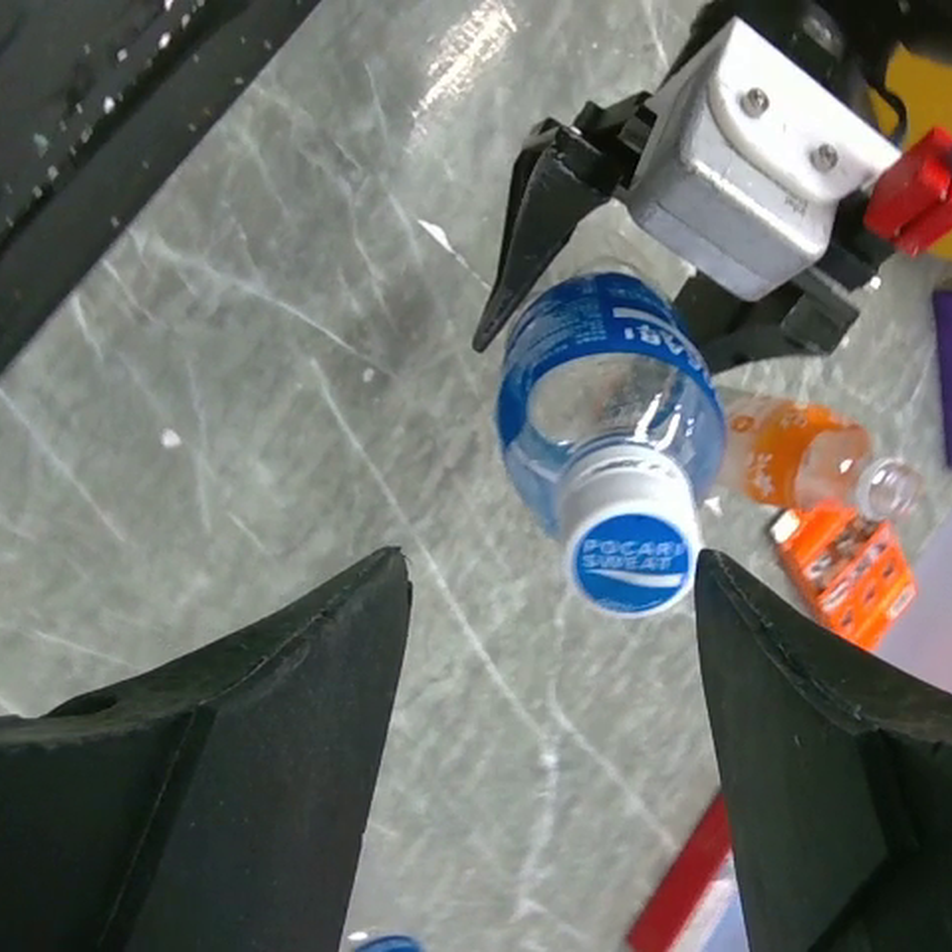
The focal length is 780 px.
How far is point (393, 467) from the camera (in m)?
0.462
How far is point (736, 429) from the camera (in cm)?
41.3
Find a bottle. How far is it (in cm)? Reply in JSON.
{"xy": [607, 411], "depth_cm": 19.1}
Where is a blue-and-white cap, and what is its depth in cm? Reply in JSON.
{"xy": [625, 496], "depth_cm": 15.8}
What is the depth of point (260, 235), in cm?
39.0
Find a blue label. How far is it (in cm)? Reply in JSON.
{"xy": [633, 560], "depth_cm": 16.0}
